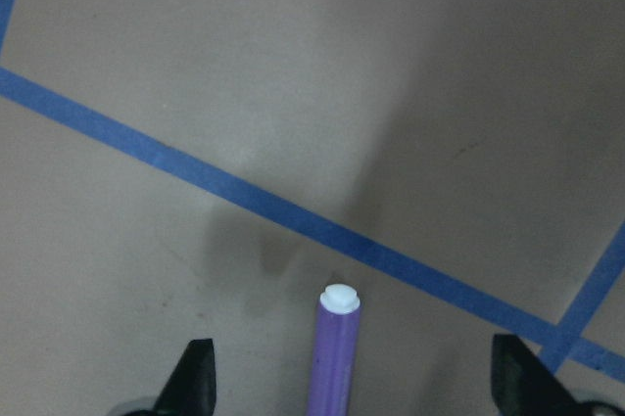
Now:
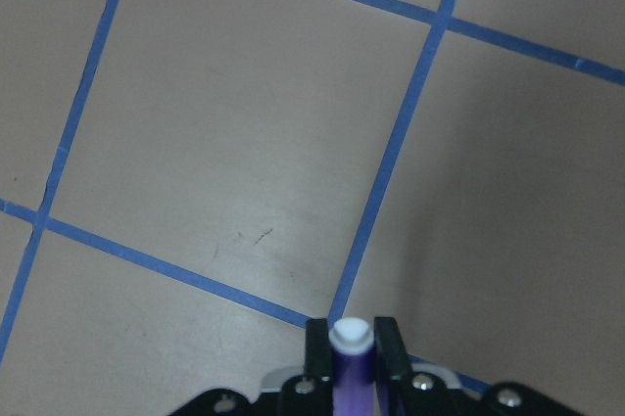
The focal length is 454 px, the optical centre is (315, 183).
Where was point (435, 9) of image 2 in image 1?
out of view
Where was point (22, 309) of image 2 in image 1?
out of view
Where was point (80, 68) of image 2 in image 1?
out of view
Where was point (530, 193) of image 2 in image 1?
out of view
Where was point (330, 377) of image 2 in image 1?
on the gripper
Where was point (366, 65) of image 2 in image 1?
out of view
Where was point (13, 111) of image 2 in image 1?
out of view
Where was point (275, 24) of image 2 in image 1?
out of view
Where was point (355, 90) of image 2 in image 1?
out of view
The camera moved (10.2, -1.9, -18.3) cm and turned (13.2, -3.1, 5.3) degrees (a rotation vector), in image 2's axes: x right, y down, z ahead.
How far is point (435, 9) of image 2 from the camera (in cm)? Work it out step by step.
Same point in image 1: out of view, so can't triangulate
Estimated depth ≈ 32.7 cm
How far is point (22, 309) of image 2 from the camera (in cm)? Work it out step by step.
Same point in image 1: out of view, so can't triangulate
Estimated depth ≈ 36.3 cm
